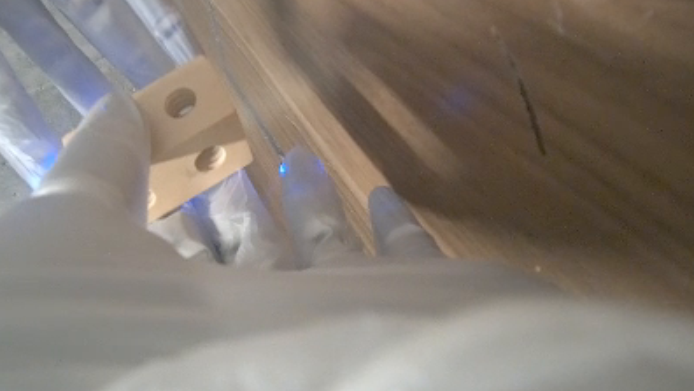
Query: Which is farther away in this picture, the surface at column 440, row 188 or the block at column 191, row 134?
Result: surface at column 440, row 188
Query: Distance of the surface at column 673, row 113 from the lens? Report lengths in mm. Leave out the unit.
Result: 101
Query: Not the pixel distance, the real one: how far is the surface at column 673, row 113 from the block at column 191, row 134? Report lengths in mm. Leave out the unit.
Result: 113
Query: How much more depth does the surface at column 453, row 27 have than the surface at column 630, row 132? Report lengths in mm. Leave out the unit.
Result: 34
Query: Depth comparison between the surface at column 493, row 109 and the surface at column 205, row 135: which is farther?
Result: surface at column 493, row 109
Query: depth of the surface at column 593, row 269
Report lengths in mm. Leave out the unit.
Result: 132
